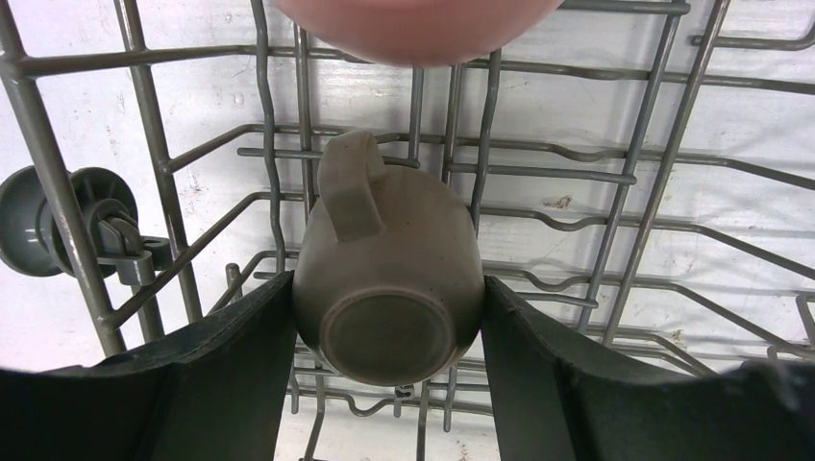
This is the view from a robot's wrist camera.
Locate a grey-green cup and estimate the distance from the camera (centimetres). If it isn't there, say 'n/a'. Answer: x=389, y=279, 10.9 cm
